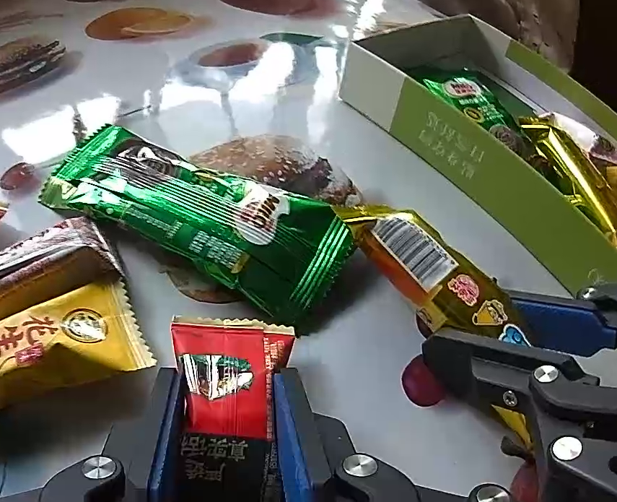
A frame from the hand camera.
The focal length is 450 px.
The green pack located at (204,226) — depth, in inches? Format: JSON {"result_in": 6.0}
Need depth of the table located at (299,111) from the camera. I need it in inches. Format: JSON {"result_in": 9.1}
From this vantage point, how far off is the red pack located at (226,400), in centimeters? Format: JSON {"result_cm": 11.1}
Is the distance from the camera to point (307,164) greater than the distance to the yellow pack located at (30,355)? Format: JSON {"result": true}
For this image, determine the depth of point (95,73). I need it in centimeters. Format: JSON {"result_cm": 23.2}
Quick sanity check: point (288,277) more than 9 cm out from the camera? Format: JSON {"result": true}
